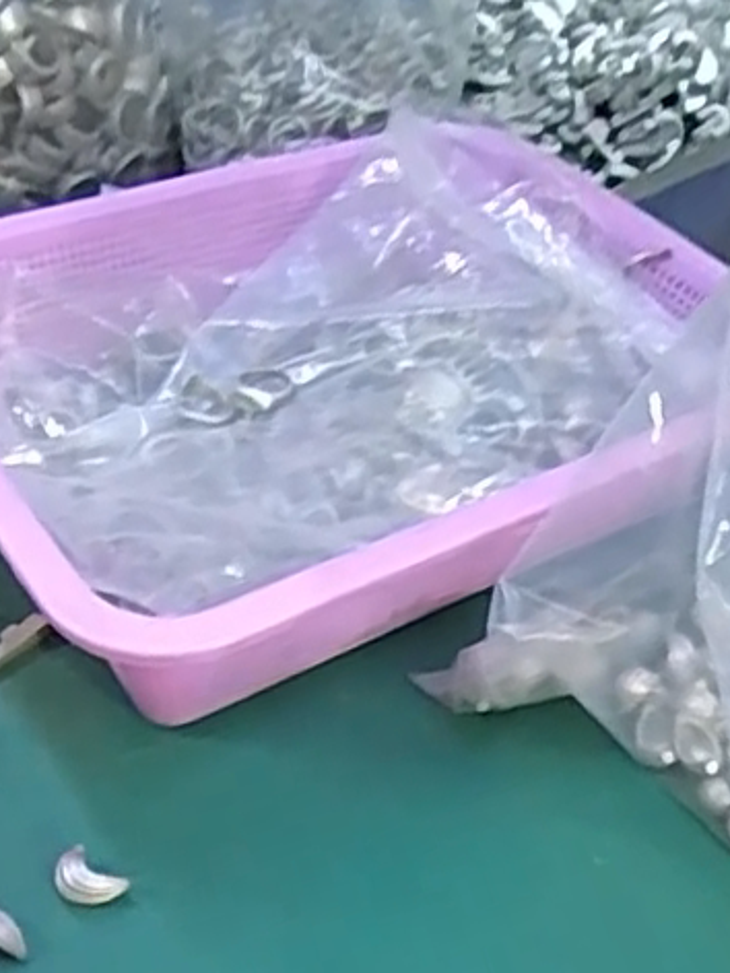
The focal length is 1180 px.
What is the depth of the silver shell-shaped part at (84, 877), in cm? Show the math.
Edge pixels: (60, 855), (120, 898)
Actual span ~ 2.1 cm
Span in pixels = sqrt((120 - 60)**2 + (898 - 855)**2) = 74 px
Depth = focal length * actual span / span in pixels = 1180 * 2.1 / 74 = 33.5 cm
